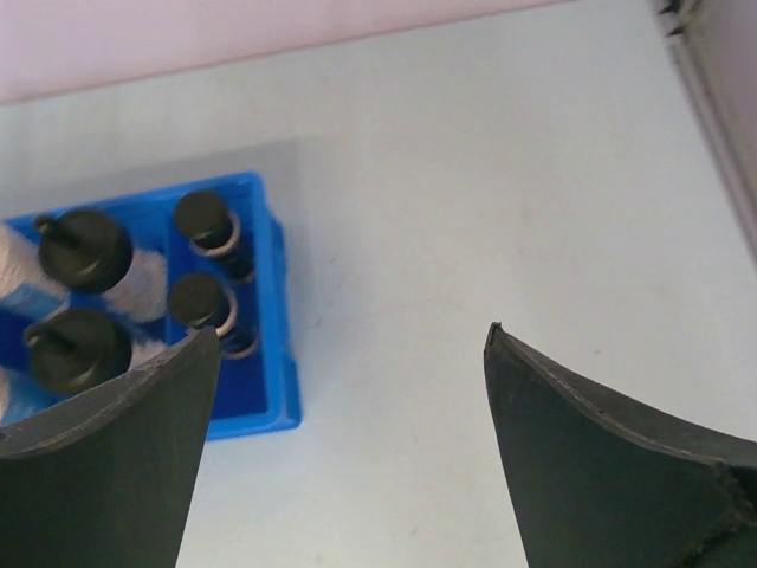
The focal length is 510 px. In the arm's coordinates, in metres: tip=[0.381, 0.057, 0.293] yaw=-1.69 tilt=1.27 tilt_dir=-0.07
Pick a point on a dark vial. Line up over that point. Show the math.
Dark vial: pixel (206, 221)
Going straight down, the gripper lands at: (400, 430)
Gap right in the image ~ -0.128 m
Gap up in the image ~ 0.135 m
Image right, in the arm's axes = (cos(yaw), sin(yaw)) = (cos(-1.69), sin(-1.69)) = (-0.119, -0.993)
Image up, in the arm's axes = (-sin(yaw), cos(yaw)) = (0.993, -0.119)
Move = gap right * image right + gap up * image up = -0.128 * (-0.119, -0.993) + 0.135 * (0.993, -0.119) = (0.149, 0.111) m
Goal = tip + move = (0.381, 0.057) + (0.149, 0.111) = (0.530, 0.168) m
Distance to move = sqrt(0.149**2 + 0.111**2) = 0.186 m
Lined up before moving (within 0.02 m)? 0.186 >= 0.02, so no
